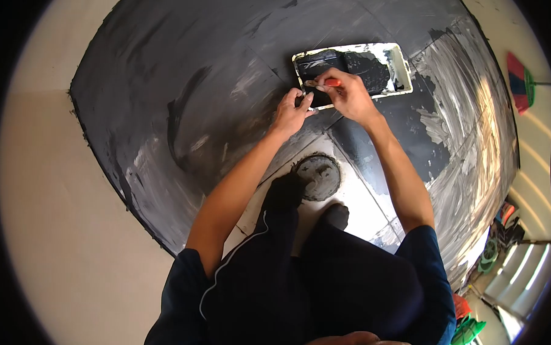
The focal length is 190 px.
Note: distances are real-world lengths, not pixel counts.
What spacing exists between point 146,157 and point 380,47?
0.832 m

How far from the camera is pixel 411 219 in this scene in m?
0.274

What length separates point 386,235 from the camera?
1.864 ft

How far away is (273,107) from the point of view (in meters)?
0.487

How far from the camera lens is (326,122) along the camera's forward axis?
19.18 inches

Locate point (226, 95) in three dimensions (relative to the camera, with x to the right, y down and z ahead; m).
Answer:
(-0.141, -0.217, 0.484)

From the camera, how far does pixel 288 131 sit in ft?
1.251

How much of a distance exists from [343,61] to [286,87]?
180 mm

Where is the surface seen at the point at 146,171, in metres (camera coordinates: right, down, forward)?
(-0.473, -0.003, 0.565)

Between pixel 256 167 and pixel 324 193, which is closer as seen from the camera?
pixel 256 167

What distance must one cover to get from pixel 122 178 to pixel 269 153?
2.234 ft

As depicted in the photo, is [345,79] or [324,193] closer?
[345,79]

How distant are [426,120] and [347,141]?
0.314 meters

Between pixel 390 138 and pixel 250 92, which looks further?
pixel 250 92

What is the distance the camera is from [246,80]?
46.9 centimetres

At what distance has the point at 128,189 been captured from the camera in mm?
596

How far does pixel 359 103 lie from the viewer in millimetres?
296

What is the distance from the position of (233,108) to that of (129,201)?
1.990 feet

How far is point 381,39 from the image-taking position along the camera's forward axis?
401 millimetres

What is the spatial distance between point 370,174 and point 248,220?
407mm

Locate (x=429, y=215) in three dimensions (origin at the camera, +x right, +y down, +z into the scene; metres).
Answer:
(0.286, 0.082, 0.253)
